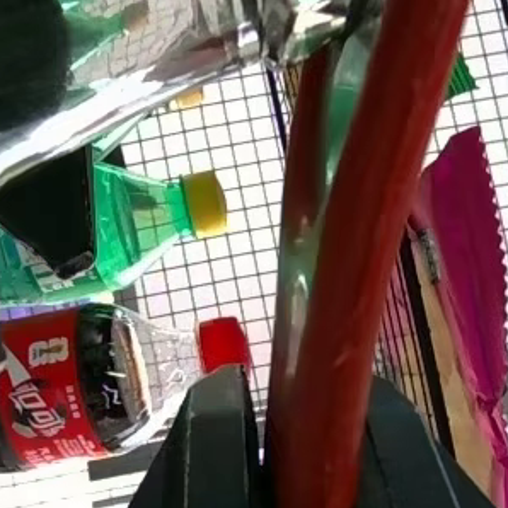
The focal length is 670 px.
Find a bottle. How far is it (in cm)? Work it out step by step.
Pixel: (92, 379)
Edges: (30, 317), (57, 460)
Size in pixels = √((57 − 30)² + (460 − 317)²) = 146 px
Physical size ≈ 5.3 cm
Depth = focal length × physical size ÷ size in pixels = 670 × 5.3 ÷ 146 = 24.3 cm
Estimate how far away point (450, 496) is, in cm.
6.6
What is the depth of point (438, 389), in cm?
16.9
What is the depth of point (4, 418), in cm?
23.8
